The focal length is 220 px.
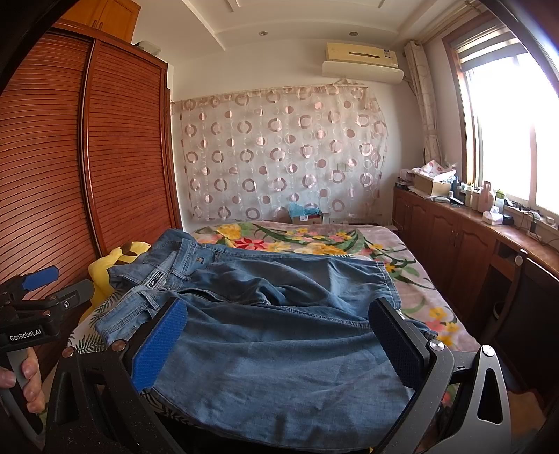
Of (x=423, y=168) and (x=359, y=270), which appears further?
(x=423, y=168)

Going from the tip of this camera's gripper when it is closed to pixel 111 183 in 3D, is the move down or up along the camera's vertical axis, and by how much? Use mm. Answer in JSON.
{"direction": "up", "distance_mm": 340}

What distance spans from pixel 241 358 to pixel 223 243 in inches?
44.92

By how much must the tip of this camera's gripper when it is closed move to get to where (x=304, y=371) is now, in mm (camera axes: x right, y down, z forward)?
(25, 88, 48)

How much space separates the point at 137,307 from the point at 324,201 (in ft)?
6.743

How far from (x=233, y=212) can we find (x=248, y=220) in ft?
0.643

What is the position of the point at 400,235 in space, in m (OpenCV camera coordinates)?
(1.196, -0.040, 1.860)

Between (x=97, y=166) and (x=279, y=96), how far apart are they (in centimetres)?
178.5

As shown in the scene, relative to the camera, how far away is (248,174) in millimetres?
2162

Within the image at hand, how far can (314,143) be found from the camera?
6.438 ft

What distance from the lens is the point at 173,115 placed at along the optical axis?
6.583 feet

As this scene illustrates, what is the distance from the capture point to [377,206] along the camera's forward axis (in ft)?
6.624

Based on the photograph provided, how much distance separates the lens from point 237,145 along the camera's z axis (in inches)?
81.49

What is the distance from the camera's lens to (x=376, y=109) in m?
1.710

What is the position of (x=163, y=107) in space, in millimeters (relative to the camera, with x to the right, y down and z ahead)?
(-848, -986, 1223)

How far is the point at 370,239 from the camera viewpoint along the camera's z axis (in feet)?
4.166

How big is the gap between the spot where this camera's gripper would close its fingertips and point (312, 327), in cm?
12.5

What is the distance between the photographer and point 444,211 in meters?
1.129

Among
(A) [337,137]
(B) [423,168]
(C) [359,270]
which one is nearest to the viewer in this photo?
(C) [359,270]

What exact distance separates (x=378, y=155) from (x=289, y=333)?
211.7 centimetres

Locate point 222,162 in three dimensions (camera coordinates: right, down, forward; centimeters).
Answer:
(-58.0, -82.1, 214.8)

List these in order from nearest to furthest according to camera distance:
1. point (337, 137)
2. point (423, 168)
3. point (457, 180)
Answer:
1. point (457, 180)
2. point (423, 168)
3. point (337, 137)

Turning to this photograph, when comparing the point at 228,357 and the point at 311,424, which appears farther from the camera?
the point at 228,357

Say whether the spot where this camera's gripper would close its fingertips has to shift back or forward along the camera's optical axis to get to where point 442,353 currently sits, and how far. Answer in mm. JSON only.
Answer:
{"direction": "back", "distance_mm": 72}

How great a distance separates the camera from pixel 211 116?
78.12 inches

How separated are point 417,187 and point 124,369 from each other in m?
2.011
